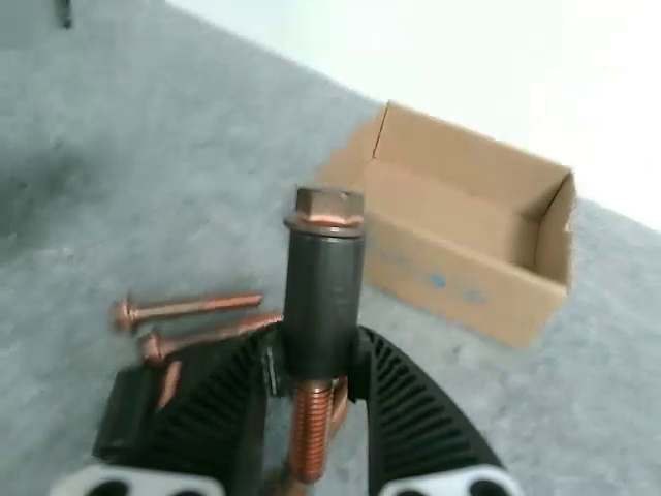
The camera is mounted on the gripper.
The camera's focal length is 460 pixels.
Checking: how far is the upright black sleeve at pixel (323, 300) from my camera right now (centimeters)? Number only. 10.5
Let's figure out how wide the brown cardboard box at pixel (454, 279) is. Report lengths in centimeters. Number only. 15.1
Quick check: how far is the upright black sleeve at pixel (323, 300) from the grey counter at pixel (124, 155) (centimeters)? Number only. 28.2
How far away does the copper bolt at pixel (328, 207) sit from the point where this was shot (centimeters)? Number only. 10.2
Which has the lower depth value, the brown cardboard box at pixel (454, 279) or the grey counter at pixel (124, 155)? brown cardboard box
